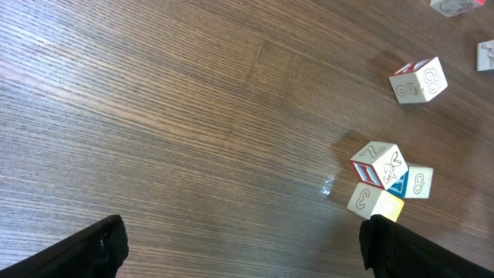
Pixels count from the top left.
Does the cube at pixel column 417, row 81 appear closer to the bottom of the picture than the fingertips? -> no
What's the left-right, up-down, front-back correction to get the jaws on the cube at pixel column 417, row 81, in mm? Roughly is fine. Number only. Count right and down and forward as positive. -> 149, -23, 147
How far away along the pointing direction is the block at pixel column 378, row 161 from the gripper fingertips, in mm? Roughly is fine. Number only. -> 111
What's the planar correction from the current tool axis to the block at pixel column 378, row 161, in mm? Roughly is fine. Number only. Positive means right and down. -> 111, 37
